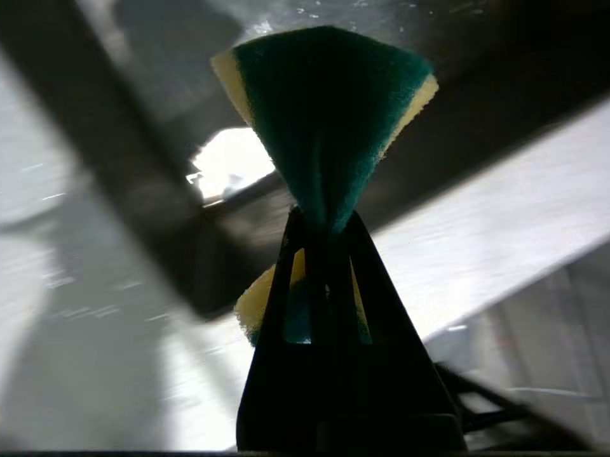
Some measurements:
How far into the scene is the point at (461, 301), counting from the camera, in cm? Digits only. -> 30.9
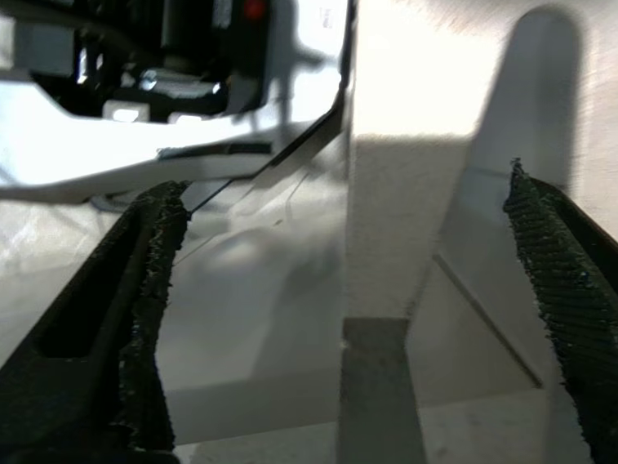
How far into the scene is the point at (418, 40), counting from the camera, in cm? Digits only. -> 10.7
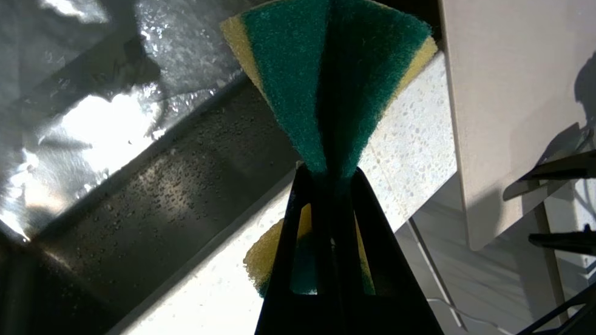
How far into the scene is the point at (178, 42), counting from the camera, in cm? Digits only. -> 40.9
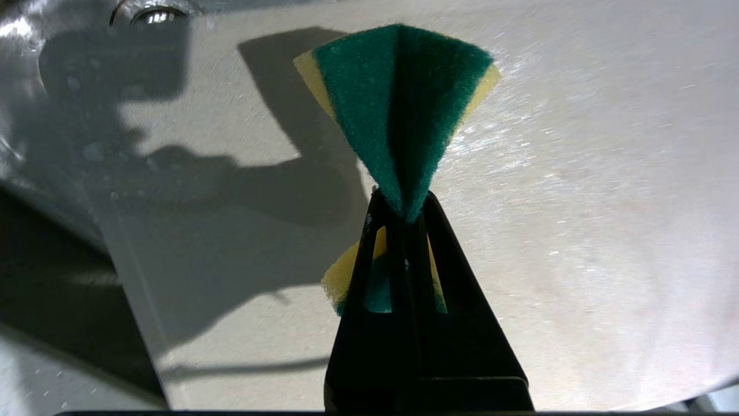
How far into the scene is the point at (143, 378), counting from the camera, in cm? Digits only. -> 31.5
